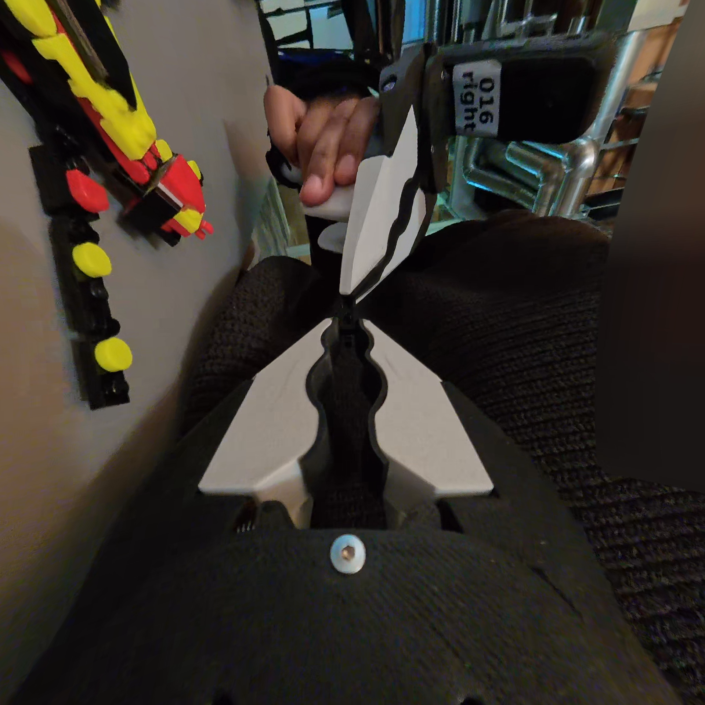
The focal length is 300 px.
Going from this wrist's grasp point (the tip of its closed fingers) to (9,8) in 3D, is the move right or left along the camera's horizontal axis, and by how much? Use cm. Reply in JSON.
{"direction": "left", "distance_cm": 6.4}

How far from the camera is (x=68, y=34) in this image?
6.3 centimetres

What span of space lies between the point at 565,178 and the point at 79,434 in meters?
2.964

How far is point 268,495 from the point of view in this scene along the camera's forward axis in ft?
0.209

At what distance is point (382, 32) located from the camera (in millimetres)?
1195

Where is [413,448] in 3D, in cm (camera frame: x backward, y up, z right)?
(-7.3, -2.4, 1.5)

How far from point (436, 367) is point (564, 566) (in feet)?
0.413

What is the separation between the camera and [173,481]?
0.214 ft

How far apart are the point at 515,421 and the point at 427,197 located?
0.149m

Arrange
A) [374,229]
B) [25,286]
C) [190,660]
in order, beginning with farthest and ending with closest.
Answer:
[374,229] > [25,286] > [190,660]

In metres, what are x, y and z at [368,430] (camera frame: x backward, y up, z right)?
(-0.078, -0.021, 0.004)

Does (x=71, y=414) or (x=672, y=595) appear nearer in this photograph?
(x=71, y=414)

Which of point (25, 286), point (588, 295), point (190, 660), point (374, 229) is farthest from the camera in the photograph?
point (588, 295)

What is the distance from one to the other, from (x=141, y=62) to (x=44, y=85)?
8.3cm

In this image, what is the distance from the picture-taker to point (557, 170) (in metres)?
2.280

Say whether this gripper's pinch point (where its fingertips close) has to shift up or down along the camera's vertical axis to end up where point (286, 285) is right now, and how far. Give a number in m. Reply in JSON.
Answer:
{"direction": "up", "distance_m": 0.030}

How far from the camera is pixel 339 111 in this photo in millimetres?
164

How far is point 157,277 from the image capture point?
11.1 centimetres

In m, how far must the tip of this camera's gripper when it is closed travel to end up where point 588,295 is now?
0.143

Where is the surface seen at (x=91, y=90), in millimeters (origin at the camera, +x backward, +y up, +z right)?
(-68, 61, -60)

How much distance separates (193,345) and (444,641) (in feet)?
0.414

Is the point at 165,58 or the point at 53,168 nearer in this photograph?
the point at 53,168

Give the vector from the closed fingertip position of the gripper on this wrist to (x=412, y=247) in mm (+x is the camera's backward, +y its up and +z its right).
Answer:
(-29, 50, 37)

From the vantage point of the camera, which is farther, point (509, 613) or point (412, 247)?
point (412, 247)

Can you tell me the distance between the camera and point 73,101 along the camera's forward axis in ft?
0.232

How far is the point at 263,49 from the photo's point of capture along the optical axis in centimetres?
43.6
